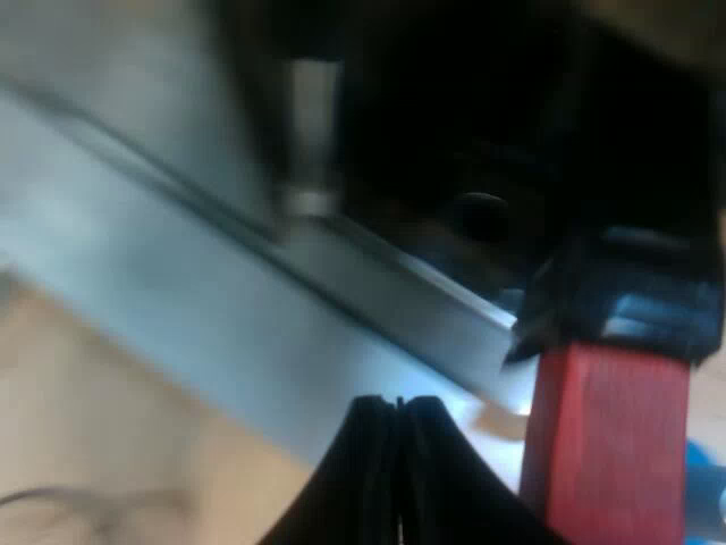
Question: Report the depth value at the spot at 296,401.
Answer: Roughly 24 centimeters.

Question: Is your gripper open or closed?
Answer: Your gripper looks closed, with its dark fingers together at the bottom of the view.

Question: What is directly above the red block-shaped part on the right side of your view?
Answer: A shiny black part sits directly above the red block-shaped part.

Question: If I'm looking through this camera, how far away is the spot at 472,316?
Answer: Maybe 25 centimeters.

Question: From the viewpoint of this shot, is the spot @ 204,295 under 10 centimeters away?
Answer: No.

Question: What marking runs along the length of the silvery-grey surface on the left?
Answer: A dark straight line or groove

